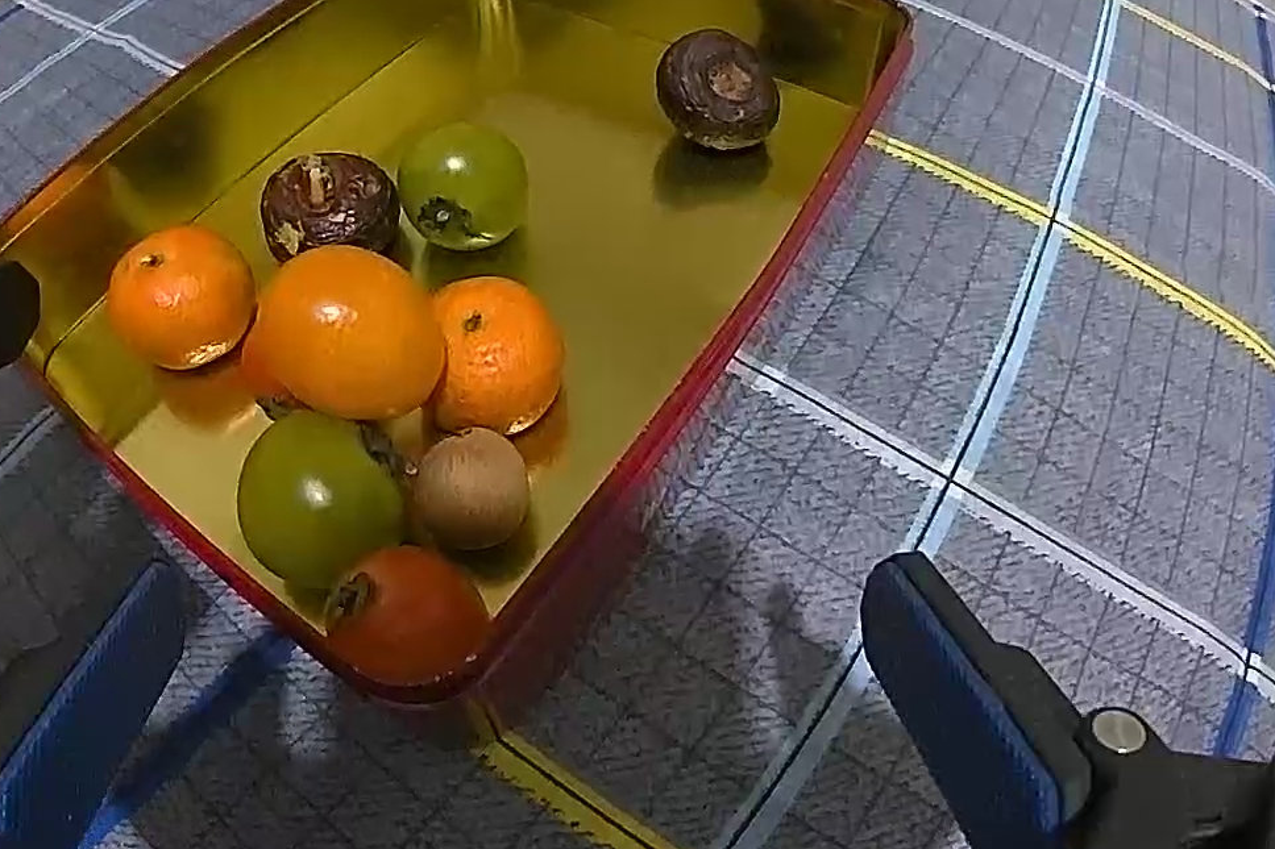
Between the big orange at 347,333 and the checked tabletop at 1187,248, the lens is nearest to the big orange.
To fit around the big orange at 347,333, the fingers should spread 0.04 metres.
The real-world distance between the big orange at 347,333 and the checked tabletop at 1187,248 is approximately 0.27 metres.
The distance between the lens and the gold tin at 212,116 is 0.24 metres.
